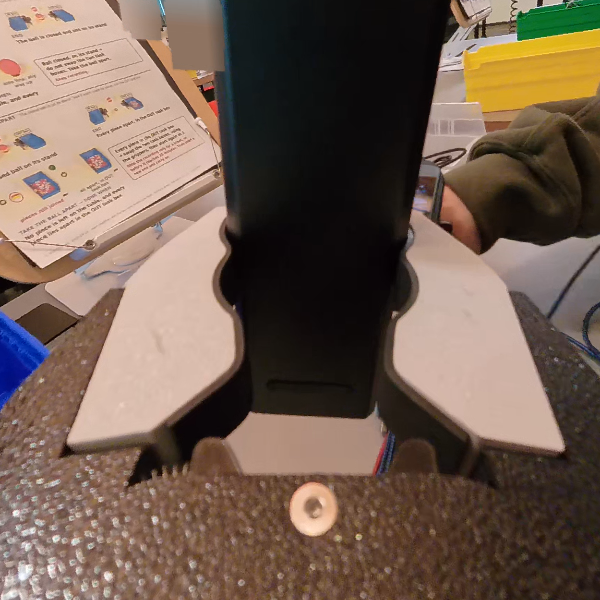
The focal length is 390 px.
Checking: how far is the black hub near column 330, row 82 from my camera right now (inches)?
~3.0 in
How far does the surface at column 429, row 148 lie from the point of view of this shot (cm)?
~63.6 cm
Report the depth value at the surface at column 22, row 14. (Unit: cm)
~41.6 cm
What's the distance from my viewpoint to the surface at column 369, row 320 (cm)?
~11.6 cm
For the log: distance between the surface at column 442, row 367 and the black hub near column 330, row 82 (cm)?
~6.2 cm
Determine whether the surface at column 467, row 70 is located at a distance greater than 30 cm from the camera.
yes
